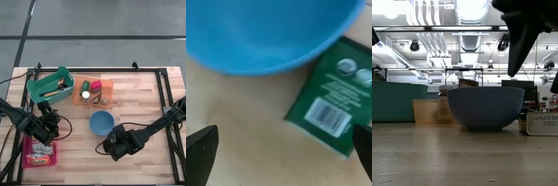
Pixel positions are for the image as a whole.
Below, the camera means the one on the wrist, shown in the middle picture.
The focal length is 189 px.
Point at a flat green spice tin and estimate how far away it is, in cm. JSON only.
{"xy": [344, 104], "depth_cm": 14.0}
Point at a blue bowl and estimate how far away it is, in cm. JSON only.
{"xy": [261, 29], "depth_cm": 18.5}
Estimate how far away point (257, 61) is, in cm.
17.5
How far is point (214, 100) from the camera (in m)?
0.199
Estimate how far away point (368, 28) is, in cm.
16.9
